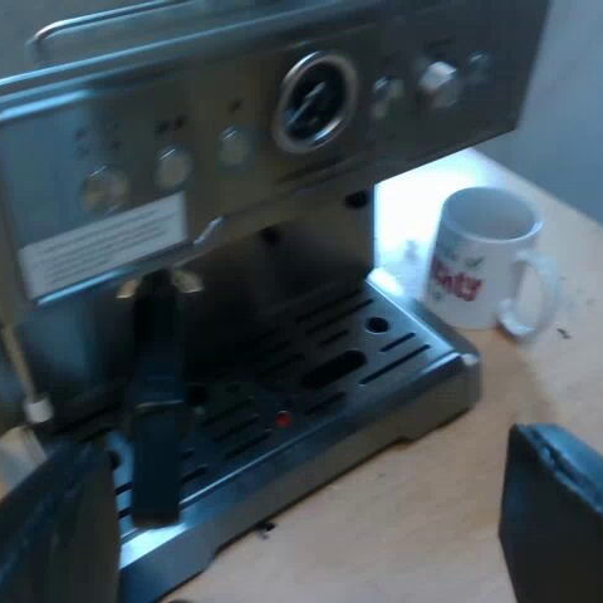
If the camera were level and pointing due north, would the white mug be toward the east or west?
east

Going by the picture, should the white mug be shifted right or left to make it less off-centre?
left

